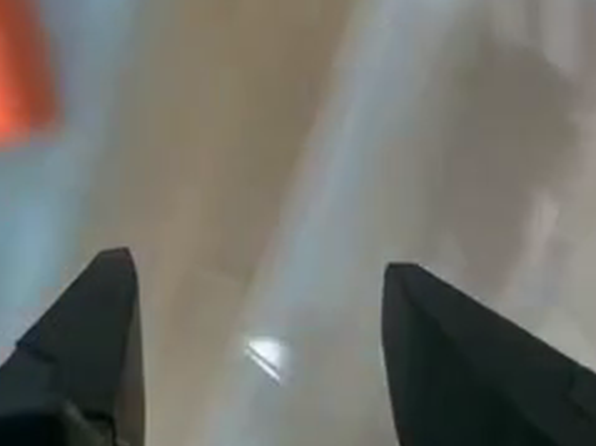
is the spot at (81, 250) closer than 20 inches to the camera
Yes.
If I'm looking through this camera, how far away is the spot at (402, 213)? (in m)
Approx. 0.238 metres.
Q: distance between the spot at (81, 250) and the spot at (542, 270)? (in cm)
Approx. 14.2 centimetres.
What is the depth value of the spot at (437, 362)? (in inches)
Approx. 3.4 inches.
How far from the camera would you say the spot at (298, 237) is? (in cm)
Approx. 24.1 centimetres.
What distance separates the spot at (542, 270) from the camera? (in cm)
Approx. 23.5 centimetres.
